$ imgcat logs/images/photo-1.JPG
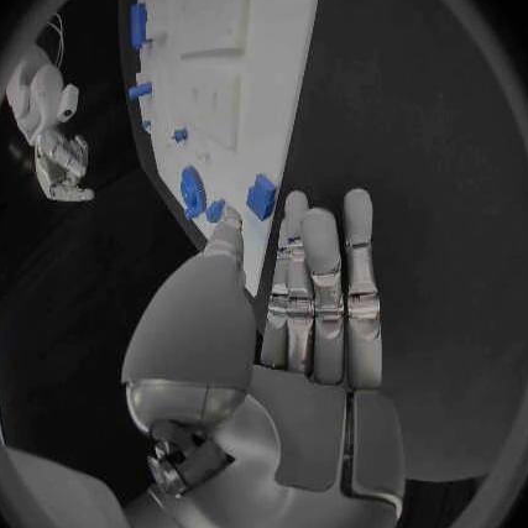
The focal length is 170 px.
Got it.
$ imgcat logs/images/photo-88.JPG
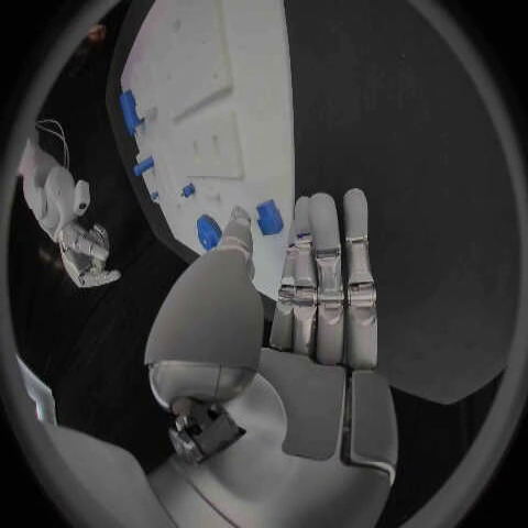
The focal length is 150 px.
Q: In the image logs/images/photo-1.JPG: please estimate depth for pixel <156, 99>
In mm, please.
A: 201
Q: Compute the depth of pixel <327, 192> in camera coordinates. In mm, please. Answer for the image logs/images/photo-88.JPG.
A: 120
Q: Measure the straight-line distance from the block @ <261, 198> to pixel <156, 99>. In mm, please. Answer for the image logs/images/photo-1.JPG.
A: 259
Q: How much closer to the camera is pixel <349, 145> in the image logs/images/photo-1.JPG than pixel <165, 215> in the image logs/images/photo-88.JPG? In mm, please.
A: 240
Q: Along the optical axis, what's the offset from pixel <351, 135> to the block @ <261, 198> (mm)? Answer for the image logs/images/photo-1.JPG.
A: 60
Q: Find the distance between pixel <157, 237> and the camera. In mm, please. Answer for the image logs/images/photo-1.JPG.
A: 751
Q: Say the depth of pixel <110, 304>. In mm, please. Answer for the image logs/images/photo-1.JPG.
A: 531
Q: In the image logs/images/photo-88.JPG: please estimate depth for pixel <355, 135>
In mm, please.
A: 83
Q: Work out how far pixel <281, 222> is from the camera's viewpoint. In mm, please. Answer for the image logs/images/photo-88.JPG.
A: 150
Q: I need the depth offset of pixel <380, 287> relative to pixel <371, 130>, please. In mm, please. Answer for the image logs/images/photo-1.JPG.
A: 45
